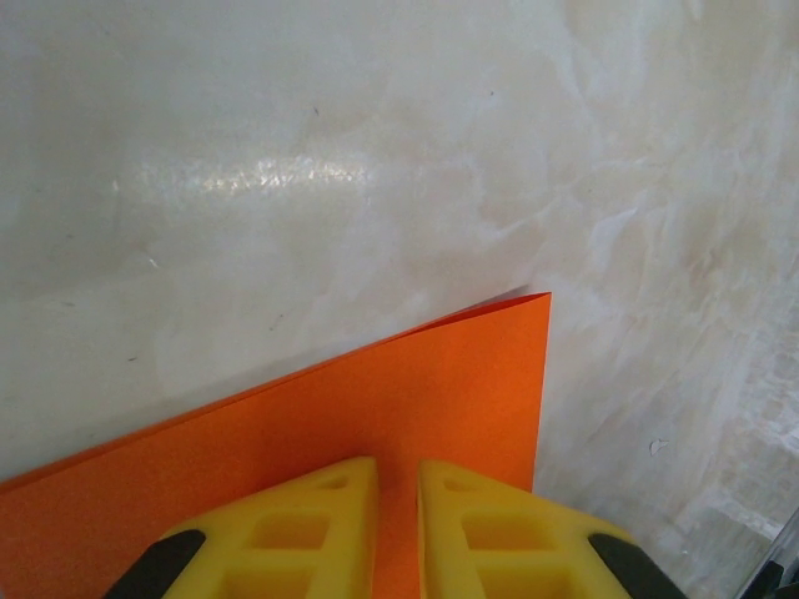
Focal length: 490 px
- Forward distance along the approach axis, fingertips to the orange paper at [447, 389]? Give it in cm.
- The orange paper at [447, 389]: 1.2 cm.
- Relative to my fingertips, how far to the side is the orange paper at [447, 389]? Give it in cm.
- About 1.0 cm to the right, I think.
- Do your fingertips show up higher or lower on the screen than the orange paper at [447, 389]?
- In the picture, the fingertips appear lower than the orange paper at [447, 389].
